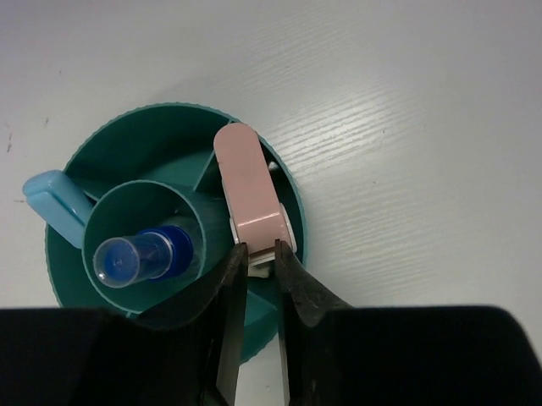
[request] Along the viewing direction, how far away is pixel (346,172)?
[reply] 25.4cm
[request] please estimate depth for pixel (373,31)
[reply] 25.3cm
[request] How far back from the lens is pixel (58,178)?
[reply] 16.6cm
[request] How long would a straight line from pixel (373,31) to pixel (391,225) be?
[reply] 14.8cm
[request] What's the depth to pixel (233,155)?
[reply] 15.6cm
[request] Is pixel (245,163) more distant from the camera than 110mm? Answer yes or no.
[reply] yes
